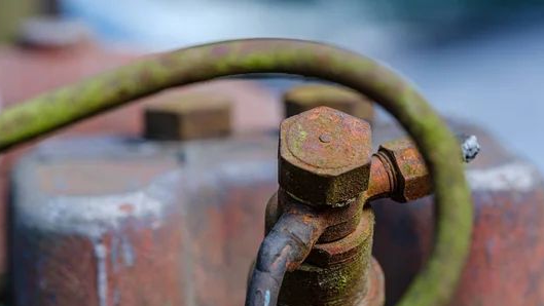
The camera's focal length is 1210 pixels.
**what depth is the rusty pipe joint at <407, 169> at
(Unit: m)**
0.339 m

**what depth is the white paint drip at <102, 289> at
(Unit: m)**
0.400 m

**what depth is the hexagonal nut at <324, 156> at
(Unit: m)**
0.325 m

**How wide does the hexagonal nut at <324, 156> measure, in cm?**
2.5 cm

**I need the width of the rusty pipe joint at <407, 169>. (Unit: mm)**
18 mm

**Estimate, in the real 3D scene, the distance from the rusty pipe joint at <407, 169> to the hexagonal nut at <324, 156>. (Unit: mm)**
28 mm

